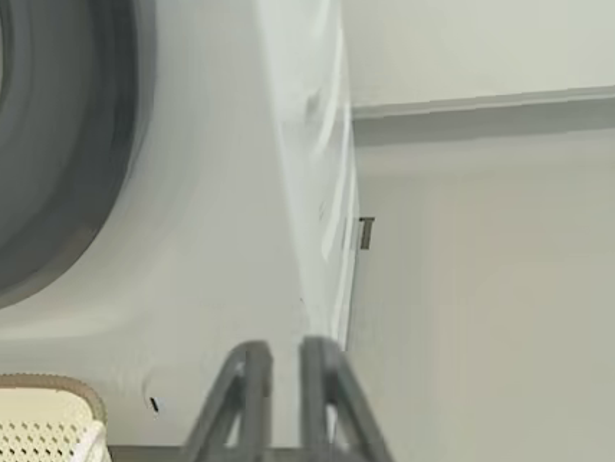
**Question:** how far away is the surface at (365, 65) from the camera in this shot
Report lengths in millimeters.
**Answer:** It's roughly 1132 mm from the lens.

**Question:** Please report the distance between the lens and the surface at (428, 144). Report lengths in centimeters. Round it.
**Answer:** I'd say 112 cm.

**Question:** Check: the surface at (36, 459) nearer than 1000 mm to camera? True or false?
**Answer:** true

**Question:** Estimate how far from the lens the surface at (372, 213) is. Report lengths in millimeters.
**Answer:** Depth: 968 mm.

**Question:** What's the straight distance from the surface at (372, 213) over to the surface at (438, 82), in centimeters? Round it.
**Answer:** Looks like 32 cm.

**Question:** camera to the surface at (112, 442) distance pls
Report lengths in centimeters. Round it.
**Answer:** Roughly 62 cm.

